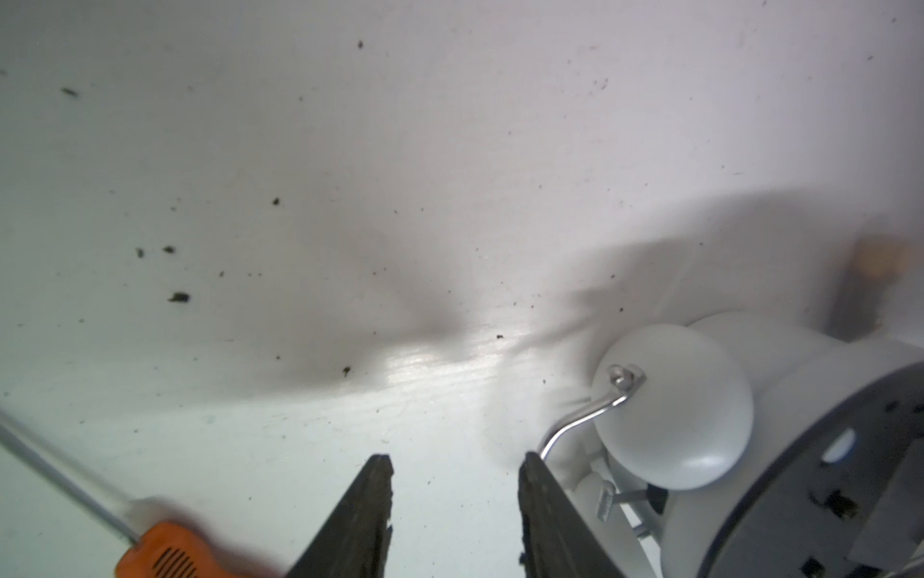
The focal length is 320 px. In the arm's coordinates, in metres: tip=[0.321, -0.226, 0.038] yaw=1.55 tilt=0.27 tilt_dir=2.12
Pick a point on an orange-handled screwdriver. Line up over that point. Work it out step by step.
Orange-handled screwdriver: at (165, 550)
Spot straight below the gripper: (439, 401)
Offset right in the image: about -0.093 m
Offset up in the image: about -0.032 m
Image right, in the arm's axes = (cos(yaw), sin(yaw)) = (cos(1.55), sin(1.55)) = (0.021, 1.000)
Image up, in the arm's axes = (-sin(yaw), cos(yaw)) = (-1.000, 0.021)
Move = offset right * image right + offset up * image up = -0.093 * (0.021, 1.000) + (-0.032) * (-1.000, 0.021) = (0.030, -0.094) m
Goal = tip + move = (0.321, -0.226) + (0.030, -0.094) = (0.351, -0.320) m
Length of the move = sqrt(0.030^2 + (-0.094)^2) = 0.099 m
Lined up already (within 0.02 m)? 0.099 >= 0.02, so no
